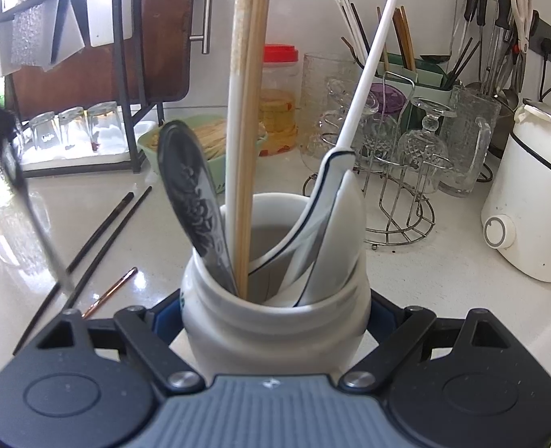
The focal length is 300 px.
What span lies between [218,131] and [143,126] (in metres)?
0.262

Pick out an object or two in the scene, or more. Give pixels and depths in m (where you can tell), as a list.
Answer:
- thin metal utensil (32, 222): 0.300 m
- white spoons (332, 231): 0.081 m
- dark spoon (191, 198): 0.077 m
- jar (268, 347): 0.087 m
- counter (429, 279): 0.269 m
- tall chopsticks (246, 134)

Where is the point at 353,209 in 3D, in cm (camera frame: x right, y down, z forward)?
(2.2, -0.4, 8.3)

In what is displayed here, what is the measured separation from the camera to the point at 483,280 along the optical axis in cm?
26.7

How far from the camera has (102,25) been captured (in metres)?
0.276

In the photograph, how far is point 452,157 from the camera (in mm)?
326

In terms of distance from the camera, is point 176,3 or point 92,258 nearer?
point 92,258

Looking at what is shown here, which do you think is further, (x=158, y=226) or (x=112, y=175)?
(x=112, y=175)

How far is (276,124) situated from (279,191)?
0.405 feet

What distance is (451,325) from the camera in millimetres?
81

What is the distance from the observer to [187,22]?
0.369m

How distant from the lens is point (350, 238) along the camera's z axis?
0.083 meters

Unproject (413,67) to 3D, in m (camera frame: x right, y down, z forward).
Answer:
(0.215, -0.241, 0.381)

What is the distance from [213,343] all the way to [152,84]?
0.441m

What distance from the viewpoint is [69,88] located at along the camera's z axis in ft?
1.280

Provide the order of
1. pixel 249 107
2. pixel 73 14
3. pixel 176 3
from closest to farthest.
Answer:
pixel 249 107, pixel 73 14, pixel 176 3

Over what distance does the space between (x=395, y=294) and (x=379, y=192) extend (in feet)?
0.552

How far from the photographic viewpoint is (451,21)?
0.393m
